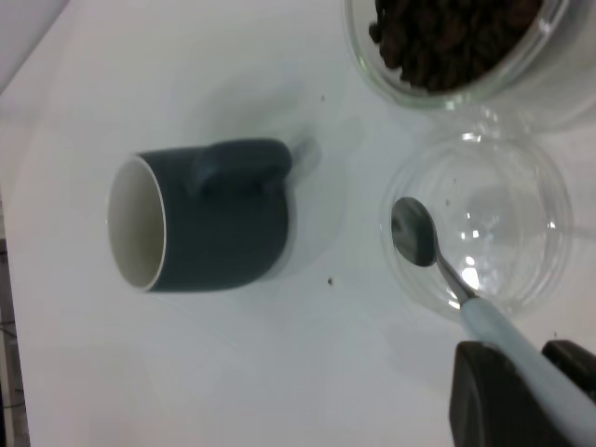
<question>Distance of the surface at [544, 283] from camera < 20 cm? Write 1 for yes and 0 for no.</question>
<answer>0</answer>
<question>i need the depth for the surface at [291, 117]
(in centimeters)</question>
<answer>34.8 cm.</answer>
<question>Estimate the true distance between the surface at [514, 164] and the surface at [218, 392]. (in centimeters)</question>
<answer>They're about 28.5 cm apart.</answer>
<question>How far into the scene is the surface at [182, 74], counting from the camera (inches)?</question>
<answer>Close to 17.4 in.</answer>
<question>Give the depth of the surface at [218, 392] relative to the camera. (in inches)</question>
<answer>It's 17.0 in away.</answer>
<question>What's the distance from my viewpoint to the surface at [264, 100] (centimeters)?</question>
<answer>Around 36.7 cm.</answer>
